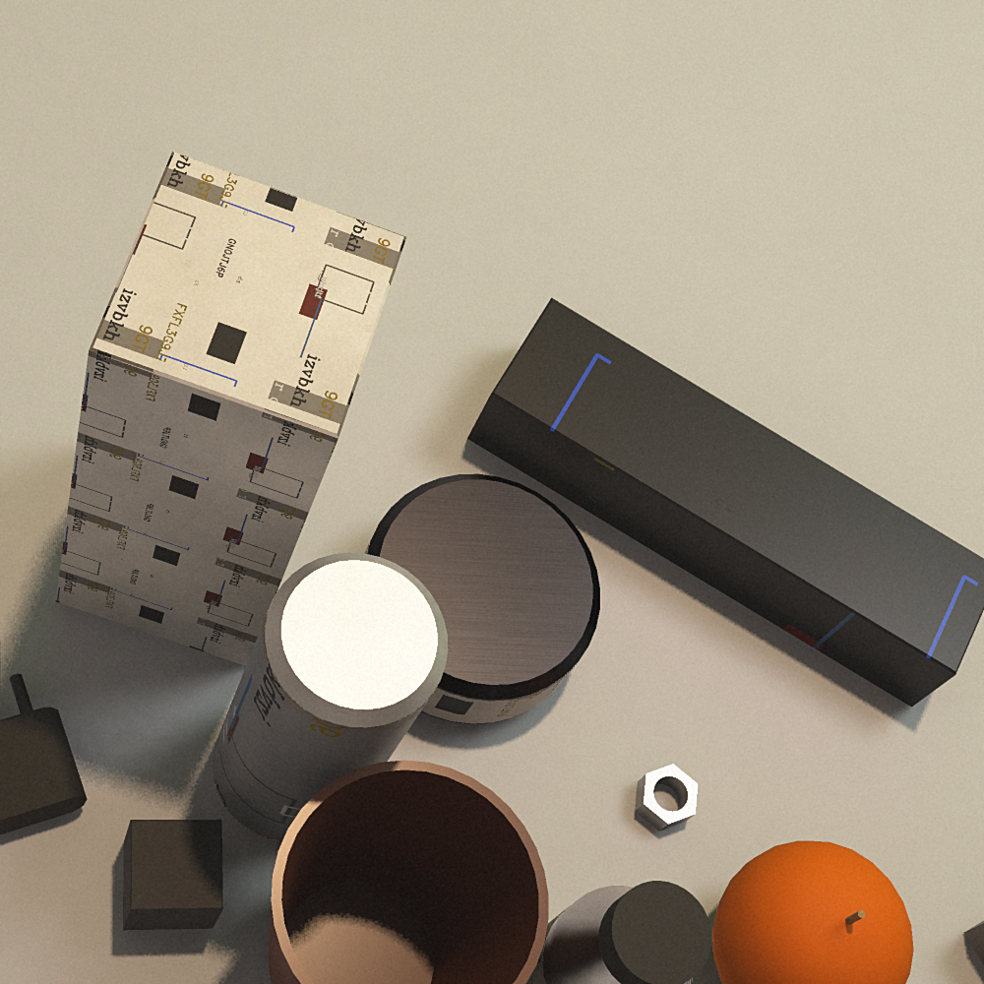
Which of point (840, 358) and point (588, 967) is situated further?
point (840, 358)

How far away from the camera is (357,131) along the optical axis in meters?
0.793

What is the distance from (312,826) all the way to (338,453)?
0.597 feet

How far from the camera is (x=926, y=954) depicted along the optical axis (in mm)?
705

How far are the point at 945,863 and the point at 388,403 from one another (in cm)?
26.7

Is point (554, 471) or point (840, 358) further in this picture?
point (840, 358)

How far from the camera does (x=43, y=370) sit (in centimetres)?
71.5

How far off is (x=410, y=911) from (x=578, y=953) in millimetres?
99

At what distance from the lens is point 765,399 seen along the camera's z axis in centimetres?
78.7

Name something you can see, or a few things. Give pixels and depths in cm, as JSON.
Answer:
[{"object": "nut", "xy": [681, 789], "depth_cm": 70.2}, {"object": "can", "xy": [327, 686], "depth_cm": 54.9}]

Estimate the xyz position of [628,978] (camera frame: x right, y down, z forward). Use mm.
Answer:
(39, 138, 559)

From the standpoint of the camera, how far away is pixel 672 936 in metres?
0.561

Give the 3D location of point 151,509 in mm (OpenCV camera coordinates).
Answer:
(-103, 5, 595)

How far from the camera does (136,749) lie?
66.6 centimetres

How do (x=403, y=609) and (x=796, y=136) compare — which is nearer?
(x=403, y=609)

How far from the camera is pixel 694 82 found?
0.846 metres

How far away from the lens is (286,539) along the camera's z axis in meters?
0.589

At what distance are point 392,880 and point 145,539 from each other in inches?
5.64
